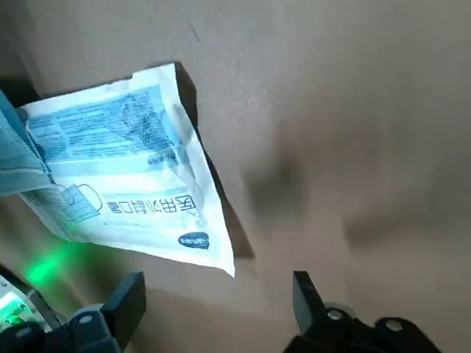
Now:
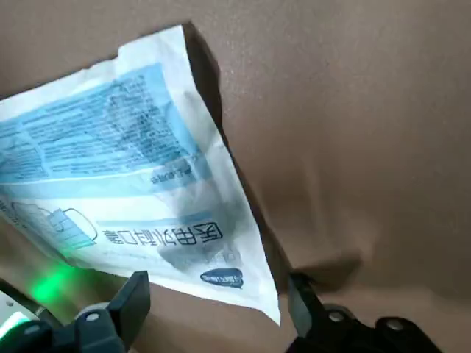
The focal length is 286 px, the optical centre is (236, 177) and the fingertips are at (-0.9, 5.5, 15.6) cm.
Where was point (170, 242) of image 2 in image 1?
[157, 210]
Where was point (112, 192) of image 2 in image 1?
[117, 173]
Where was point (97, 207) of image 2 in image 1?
[105, 182]
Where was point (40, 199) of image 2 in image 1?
[59, 177]
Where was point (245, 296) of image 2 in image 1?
[210, 255]
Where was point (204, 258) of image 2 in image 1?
[181, 224]
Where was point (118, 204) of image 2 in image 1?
[120, 182]
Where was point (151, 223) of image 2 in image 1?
[144, 195]
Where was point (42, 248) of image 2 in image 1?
[48, 224]
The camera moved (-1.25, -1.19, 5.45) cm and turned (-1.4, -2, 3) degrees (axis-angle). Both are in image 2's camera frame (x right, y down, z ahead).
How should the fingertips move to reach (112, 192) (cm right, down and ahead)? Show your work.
Same point in image 1: (117, 173)
Lens distortion: small
Without the rotation = (117, 173) rotated by (1.4, 2, -3) degrees = (128, 172)
Disparity in y = 172 - 192 = -20 px
Pixels from centre = 172 - 177 = -5 px
Depth = (focal length * move down - pixels from centre * move ahead) / disparity = (286 * (-1.19) - (-5) * 5.45) / (-20) = (-340.34 - (-27.25)) / (-20) = -313.09 / (-20) = 15.7 cm
Right of the camera = (x - centre x) * depth / focal length = (112 - 236) * 15.7 / 286 = -6.8 cm
Down from the camera = (y - centre y) * depth / focal length = (192 - 177) * 15.7 / 286 = 0.8 cm
Offset = (right, down, depth) - fingertips = (-6.8, 0.8, 15.7) - (-0.9, 5.5, 15.6) = (-5.9, -4.7, 0.1) cm
Between the fingers? no
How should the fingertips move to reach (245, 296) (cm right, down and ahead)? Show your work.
Same point in image 1: (210, 255)
Lens distortion: small
Without the rotation = (210, 255) rotated by (1.4, 2, -3) degrees = (224, 248)
Disparity in y = 248 - 296 = -48 px
Pixels from centre = 248 - 177 = 71 px
Depth = (focal length * move down - pixels from centre * move ahead) / disparity = (286 * (-1.19) - 71 * 5.45) / (-48) = (-340.34 - 386.95) / (-48) = -727.29 / (-48) = 15.2 cm
Right of the camera = (x - centre x) * depth / focal length = (245 - 236) * 15.2 / 286 = 0.5 cm
Down from the camera = (y - centre y) * depth / focal length = (296 - 177) * 15.2 / 286 = 6.3 cm
Offset = (right, down, depth) - fingertips = (0.5, 6.3, 15.2) - (-0.9, 5.5, 15.6) = (1.4, 0.8, -0.4) cm
Between the fingers? yes
